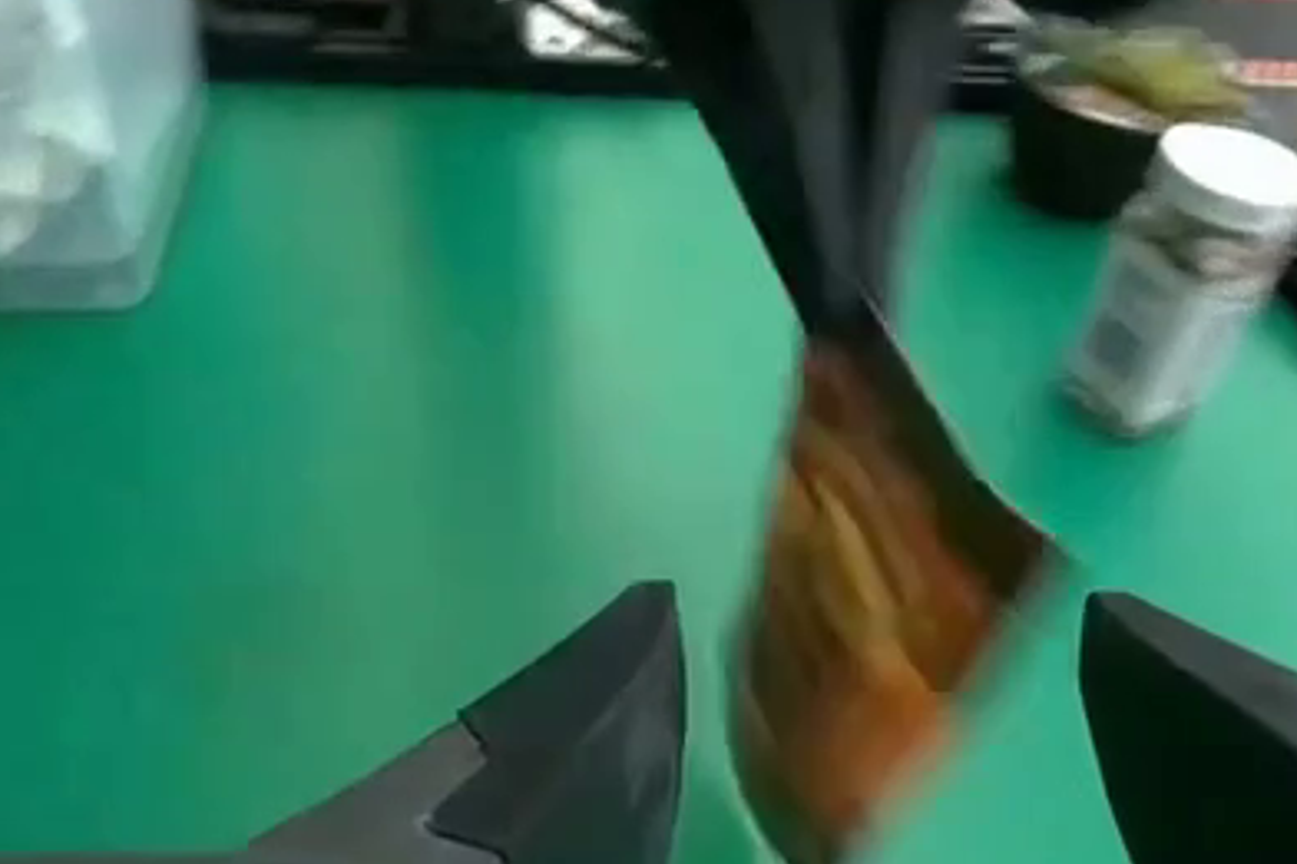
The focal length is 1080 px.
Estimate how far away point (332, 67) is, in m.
0.50
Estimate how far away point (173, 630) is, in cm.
29.8
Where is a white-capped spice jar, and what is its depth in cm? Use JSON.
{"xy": [1209, 226], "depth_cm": 35.0}
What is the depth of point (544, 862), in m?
0.07
